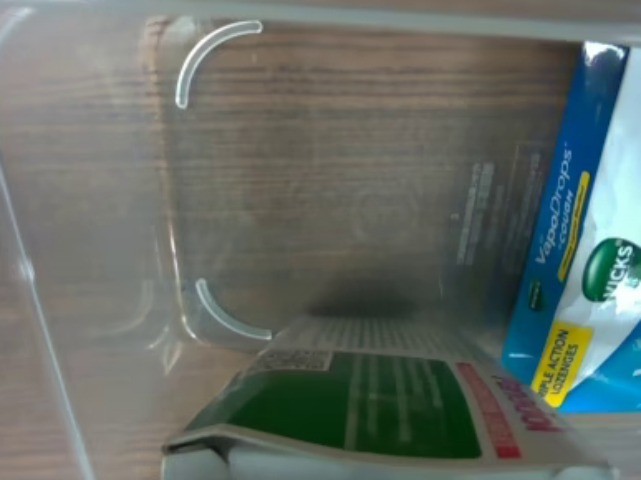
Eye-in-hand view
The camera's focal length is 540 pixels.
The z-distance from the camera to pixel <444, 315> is 7.1 inches.
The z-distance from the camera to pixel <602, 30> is 5.3 inches.
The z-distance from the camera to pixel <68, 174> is 6.4 inches.
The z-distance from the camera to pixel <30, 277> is 7.1 inches.
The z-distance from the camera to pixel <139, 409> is 8.1 inches.
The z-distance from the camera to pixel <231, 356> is 7.6 inches.
